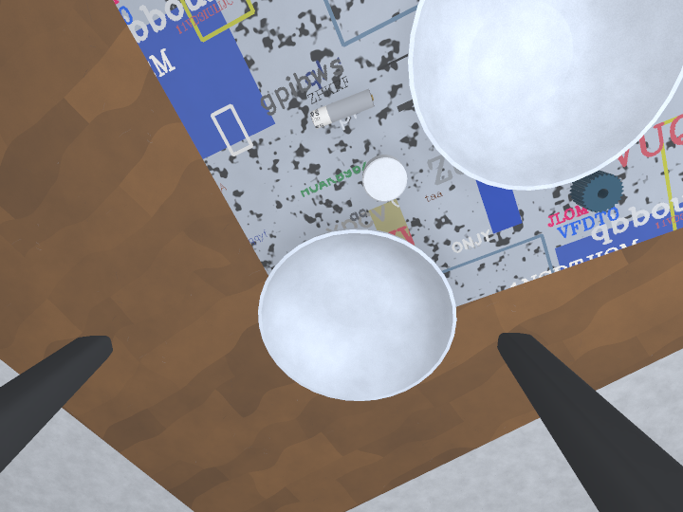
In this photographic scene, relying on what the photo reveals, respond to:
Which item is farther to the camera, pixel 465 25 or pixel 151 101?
pixel 151 101

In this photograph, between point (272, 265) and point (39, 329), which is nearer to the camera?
point (272, 265)

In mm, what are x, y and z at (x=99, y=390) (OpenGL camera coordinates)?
(-279, -154, -453)

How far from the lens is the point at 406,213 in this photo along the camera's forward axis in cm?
35.5

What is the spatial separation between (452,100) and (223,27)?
0.187 m

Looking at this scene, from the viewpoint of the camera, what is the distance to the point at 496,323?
1.296 feet

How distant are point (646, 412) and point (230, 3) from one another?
191.0cm

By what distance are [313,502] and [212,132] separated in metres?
0.463

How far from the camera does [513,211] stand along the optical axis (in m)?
0.349

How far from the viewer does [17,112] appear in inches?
13.35

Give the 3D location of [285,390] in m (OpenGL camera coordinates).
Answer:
(-0.063, -0.150, -0.440)

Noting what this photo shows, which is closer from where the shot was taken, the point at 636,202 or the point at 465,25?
the point at 465,25

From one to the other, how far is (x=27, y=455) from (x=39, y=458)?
50 mm

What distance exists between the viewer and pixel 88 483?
5.923 ft

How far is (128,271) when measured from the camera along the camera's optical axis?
39.3 cm

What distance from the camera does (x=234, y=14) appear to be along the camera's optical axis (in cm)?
30.2

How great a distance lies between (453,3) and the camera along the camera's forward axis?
0.902 feet
